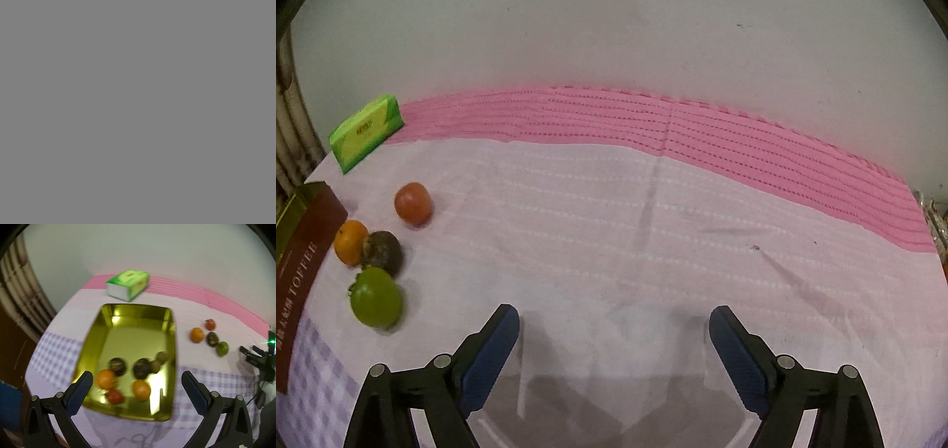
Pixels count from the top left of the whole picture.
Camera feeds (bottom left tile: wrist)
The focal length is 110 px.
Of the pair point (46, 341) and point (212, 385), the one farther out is point (46, 341).
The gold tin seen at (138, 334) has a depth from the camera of 10.1 inches.
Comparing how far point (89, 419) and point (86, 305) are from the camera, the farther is point (86, 305).
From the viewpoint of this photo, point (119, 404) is 6.3 inches away.
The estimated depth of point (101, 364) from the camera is 8.6 inches.
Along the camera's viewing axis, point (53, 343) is 9.8 inches out.
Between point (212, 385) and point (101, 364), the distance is 10.1 inches.
